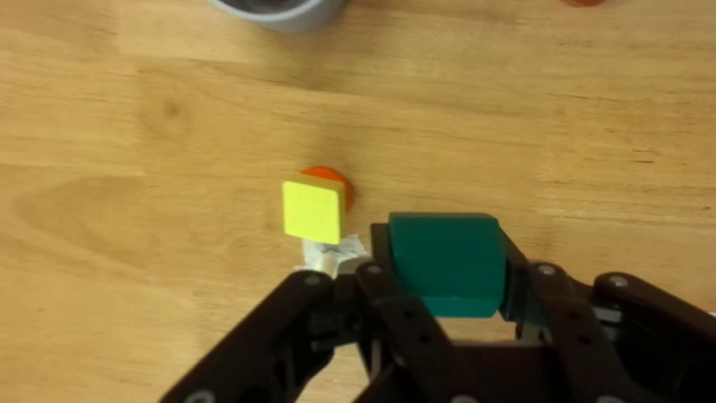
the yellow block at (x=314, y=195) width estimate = 3 centimeters
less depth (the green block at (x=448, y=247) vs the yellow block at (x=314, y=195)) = The green block
